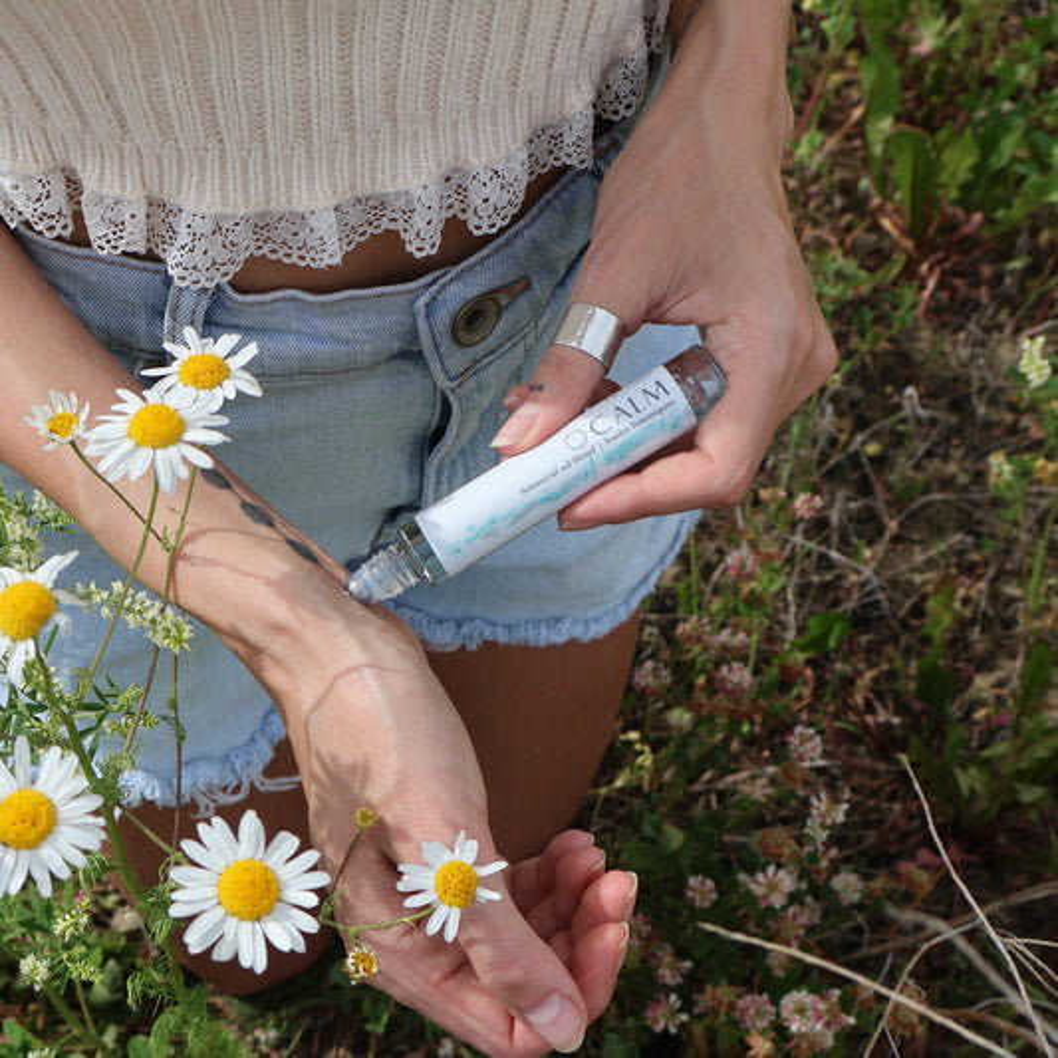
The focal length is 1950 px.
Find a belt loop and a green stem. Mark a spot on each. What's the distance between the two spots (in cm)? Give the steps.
Belt loop: at (185, 310), depth ≈ 74.2 cm
Green stem: at (114, 832), depth ≈ 64.5 cm
Offset across the image ≈ 18.4 cm
Depth offset = 74.2 − 64.5 = 9.7 cm
Straight-line distance = √(offset across the image² + depth offset²) = √(18.4² + 9.7²) = 20.8 cm
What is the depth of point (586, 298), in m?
0.764
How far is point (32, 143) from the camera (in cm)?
70.5
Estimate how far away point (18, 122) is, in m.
0.699
